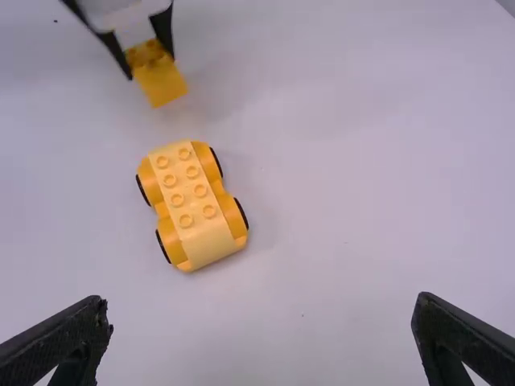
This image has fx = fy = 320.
how much to nudge the hand left or right for the dark wheel at (138, 181)
Use millimeters. Roughly is fine. Positive means right.
Answer: -86
How far is the dark wheel at (138, 181) from where the picture was taken? Use millimeters. Roughly is fine.
Answer: 223
How far forward of the tool tip is the yellow block at (156, 72), along the tool axis? Use millimeters. Roughly is fine.
Answer: 193
Would lining up on the yellow block at (156, 72) mean heading right?
Answer: no
